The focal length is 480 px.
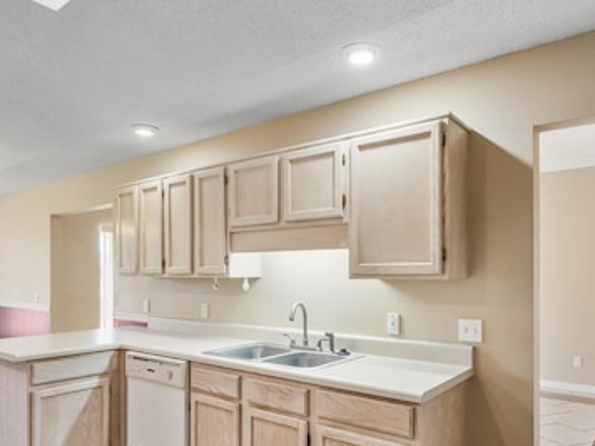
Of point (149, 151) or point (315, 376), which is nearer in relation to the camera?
point (315, 376)

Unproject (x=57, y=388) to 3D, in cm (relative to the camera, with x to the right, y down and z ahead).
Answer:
(-153, 106, 298)

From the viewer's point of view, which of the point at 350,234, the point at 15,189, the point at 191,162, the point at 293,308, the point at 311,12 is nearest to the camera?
the point at 311,12

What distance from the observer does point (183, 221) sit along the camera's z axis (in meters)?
3.53

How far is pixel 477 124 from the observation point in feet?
8.29

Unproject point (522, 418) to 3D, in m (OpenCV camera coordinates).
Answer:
(1.10, 0.96, 2.24)

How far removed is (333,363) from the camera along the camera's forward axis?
2589mm

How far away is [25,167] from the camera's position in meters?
4.87

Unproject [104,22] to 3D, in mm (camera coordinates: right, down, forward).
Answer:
(-870, -895, 2247)

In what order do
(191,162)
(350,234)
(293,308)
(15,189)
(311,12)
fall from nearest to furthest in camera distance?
(311,12) < (350,234) < (293,308) < (191,162) < (15,189)

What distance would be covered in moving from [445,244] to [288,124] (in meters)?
1.56

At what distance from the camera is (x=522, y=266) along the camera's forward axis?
2.31 m

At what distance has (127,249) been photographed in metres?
4.04

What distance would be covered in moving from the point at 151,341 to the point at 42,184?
3314 mm

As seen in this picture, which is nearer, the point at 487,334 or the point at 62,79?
the point at 487,334

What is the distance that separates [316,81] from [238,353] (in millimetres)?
1766

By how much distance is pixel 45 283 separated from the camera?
5601 millimetres

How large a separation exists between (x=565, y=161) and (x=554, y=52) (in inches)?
138

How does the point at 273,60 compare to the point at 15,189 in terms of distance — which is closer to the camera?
the point at 273,60

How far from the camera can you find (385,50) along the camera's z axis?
2438mm

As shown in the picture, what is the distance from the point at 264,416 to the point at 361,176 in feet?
4.49

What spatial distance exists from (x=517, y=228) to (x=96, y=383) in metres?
2.80

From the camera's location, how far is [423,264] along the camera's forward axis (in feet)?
7.58
